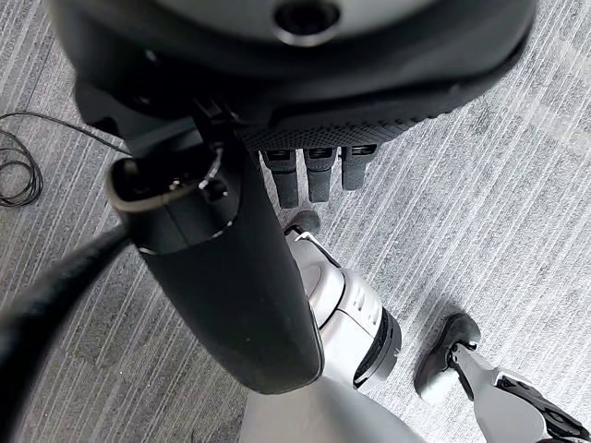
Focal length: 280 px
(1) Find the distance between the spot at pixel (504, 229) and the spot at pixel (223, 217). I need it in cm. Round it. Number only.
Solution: 61
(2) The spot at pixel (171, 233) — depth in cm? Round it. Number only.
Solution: 6
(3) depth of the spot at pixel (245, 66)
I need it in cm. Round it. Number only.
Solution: 5
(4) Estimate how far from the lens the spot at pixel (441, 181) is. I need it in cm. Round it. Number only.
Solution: 51
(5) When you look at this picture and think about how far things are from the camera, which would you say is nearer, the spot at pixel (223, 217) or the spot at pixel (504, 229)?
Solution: spot at pixel (223, 217)
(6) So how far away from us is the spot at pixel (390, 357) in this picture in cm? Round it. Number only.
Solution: 22
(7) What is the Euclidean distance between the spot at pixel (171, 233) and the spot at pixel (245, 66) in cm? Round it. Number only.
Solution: 4
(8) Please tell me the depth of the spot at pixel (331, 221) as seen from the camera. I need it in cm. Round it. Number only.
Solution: 52
